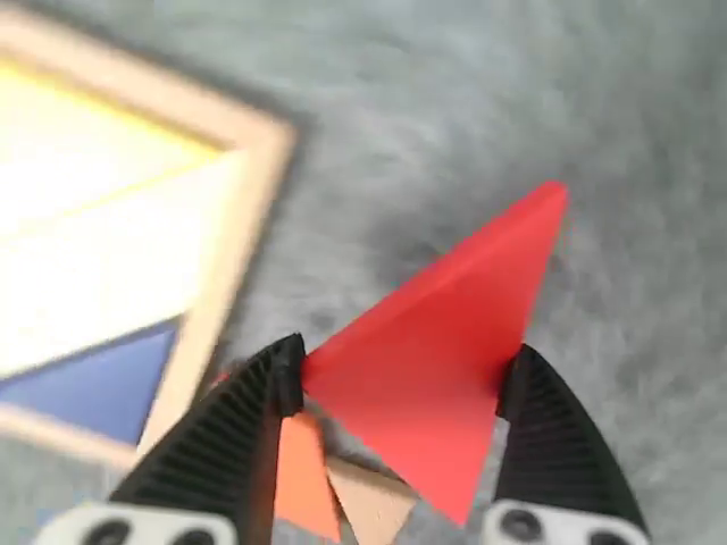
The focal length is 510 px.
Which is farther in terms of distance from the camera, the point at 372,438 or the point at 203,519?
the point at 372,438

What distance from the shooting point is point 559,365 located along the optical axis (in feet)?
0.542

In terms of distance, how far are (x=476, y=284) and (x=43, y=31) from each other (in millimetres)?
123

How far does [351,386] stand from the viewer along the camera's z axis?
120 mm

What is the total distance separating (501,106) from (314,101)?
0.050 metres

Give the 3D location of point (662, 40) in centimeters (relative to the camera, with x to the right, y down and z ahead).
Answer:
(7.4, -6.0, 13.2)

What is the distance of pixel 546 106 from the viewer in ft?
0.450

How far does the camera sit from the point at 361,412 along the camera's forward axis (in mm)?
125

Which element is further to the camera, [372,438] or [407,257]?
[407,257]

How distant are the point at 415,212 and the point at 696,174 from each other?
8.0cm

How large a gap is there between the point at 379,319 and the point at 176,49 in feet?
0.282

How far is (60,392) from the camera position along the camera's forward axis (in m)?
0.163

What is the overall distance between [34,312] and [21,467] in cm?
6.4

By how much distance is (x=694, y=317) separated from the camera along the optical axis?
0.160 meters

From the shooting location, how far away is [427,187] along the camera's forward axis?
14.4cm

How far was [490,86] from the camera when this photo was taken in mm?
135

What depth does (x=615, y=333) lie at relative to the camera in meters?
0.162

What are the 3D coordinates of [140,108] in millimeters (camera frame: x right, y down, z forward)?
(-60, -43, 133)

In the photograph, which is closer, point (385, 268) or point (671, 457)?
point (385, 268)

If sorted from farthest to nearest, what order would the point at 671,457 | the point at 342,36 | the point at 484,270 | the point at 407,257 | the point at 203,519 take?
the point at 671,457, the point at 407,257, the point at 342,36, the point at 484,270, the point at 203,519

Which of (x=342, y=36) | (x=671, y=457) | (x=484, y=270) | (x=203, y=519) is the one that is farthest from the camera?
(x=671, y=457)

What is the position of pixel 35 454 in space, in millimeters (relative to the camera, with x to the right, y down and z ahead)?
(-116, 62, 175)

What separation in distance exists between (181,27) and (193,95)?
1.7 cm
